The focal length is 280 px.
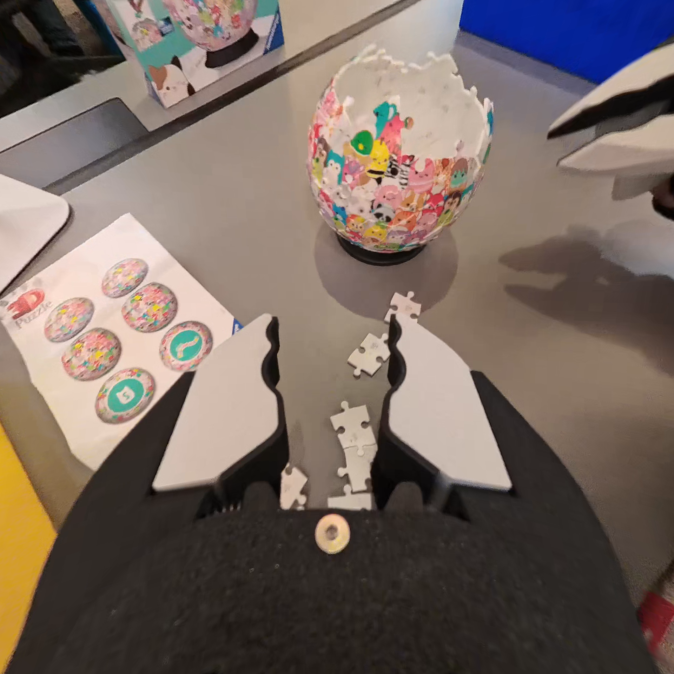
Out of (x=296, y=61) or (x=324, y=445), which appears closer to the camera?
(x=324, y=445)

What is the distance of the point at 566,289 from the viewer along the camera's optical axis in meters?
0.245

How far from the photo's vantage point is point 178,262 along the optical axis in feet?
0.890

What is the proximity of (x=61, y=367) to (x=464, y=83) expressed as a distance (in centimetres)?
52.2

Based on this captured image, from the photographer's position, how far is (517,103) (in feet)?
1.077

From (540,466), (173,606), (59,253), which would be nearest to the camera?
(173,606)

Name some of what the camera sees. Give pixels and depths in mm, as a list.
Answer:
- grey table (219, 204): 296 mm
- blue bin (568, 32): 317 mm
- half-built puzzle ball (399, 174): 162 mm
- instruction sheet (109, 343): 242 mm

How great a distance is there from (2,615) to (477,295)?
1.164ft

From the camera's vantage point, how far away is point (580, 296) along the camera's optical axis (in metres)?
0.242

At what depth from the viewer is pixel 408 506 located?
56 mm

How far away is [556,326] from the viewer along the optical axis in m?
0.234

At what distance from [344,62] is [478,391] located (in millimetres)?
473

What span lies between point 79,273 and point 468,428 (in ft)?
1.171

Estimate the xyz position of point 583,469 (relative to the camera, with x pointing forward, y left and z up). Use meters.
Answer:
(0.197, -0.172, -0.092)

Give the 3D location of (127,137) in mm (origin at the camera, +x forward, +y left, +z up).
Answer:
(338, 250, 238)

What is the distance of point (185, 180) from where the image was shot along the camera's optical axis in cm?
31.0

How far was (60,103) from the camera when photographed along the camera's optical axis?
36.5 centimetres

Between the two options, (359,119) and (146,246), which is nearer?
(359,119)
